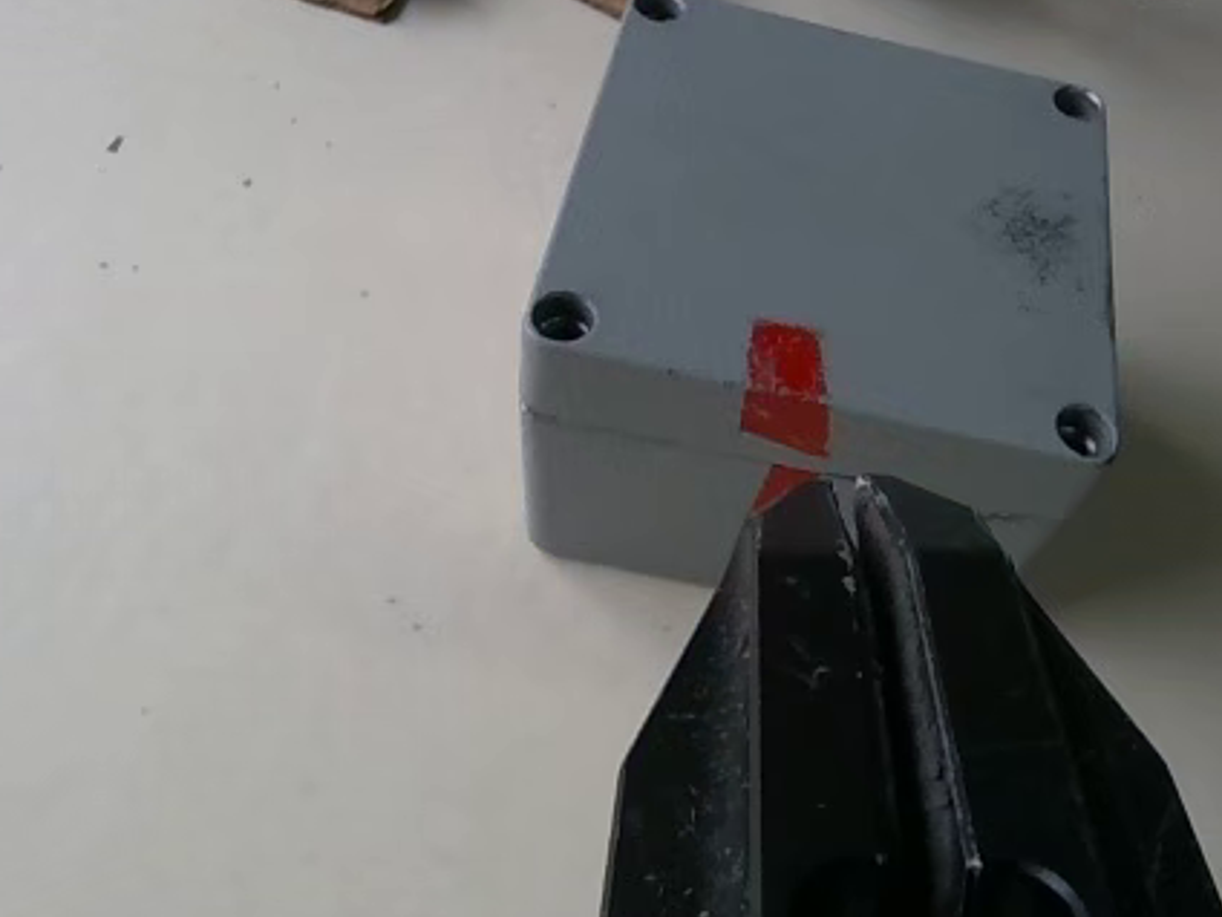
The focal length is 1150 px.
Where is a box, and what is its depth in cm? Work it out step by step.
Pixel: (828, 260)
Endpoints: (545, 258), (1114, 378)
Span in pixels = sqrt((1114 - 545)**2 + (378 - 258)**2) = 582 px
True span ~ 7.5 cm
Depth = focal length * true span / span in pixels = 1150 * 7.5 / 582 = 14.8 cm
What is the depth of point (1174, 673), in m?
0.192
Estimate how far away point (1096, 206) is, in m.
0.165
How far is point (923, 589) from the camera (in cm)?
7.4
